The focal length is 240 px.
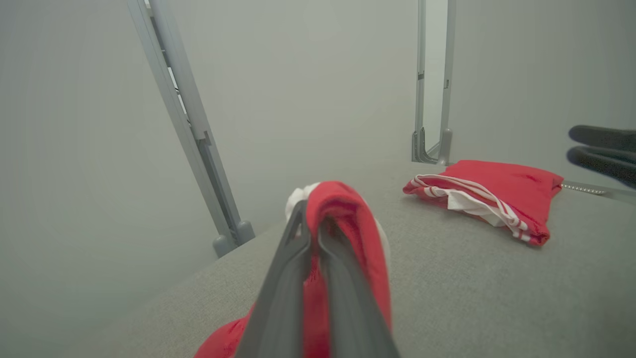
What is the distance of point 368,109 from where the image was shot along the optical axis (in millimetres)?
922

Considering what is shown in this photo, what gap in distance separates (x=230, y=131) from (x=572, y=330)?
64.6cm

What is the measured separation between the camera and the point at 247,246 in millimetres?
385

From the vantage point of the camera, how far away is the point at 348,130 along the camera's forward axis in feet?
2.877

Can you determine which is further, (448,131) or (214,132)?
(448,131)

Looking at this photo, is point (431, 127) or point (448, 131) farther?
point (431, 127)

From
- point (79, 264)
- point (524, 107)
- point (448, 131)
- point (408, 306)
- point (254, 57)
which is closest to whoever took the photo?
point (408, 306)

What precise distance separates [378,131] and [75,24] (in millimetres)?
903

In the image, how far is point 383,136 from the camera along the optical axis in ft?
3.387

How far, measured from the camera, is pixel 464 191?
1.120ft

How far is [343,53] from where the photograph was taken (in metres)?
0.771

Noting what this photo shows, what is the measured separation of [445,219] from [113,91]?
0.593 m

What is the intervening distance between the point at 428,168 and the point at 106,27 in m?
0.651

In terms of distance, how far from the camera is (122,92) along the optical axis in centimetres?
43.3

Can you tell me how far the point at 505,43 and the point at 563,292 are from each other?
0.914m

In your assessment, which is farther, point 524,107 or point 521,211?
point 524,107

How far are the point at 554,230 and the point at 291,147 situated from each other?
0.603 m

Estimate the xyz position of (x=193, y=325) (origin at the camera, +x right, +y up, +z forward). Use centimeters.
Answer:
(-13.2, -14.5, 25.7)

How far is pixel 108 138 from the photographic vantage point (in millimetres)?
434

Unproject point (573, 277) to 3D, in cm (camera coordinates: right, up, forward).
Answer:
(26.5, -9.0, 23.9)

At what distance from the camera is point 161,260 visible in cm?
54.6

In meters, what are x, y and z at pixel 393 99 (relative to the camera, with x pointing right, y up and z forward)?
(0.318, 0.378, 1.012)

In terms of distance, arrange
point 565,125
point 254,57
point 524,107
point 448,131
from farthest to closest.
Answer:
point 448,131 → point 524,107 → point 565,125 → point 254,57
